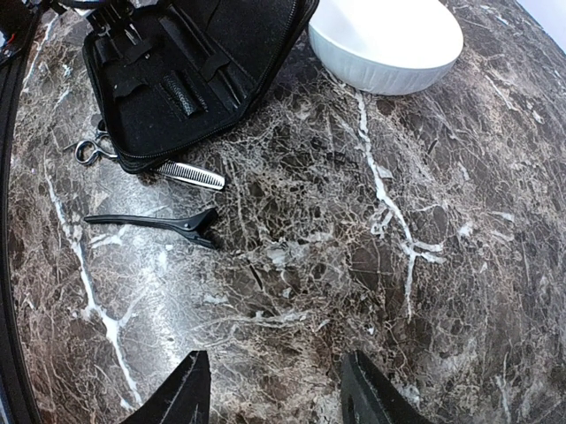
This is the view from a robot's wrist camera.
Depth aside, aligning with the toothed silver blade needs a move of 6.8 cm to the left and 2.1 cm up.
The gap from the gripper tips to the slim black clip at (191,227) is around 11.9 cm.
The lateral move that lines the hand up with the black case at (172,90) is 8.7 cm to the left.
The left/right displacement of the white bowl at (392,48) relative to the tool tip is 7.3 cm to the right.
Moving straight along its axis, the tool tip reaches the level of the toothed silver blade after 14.4 cm.
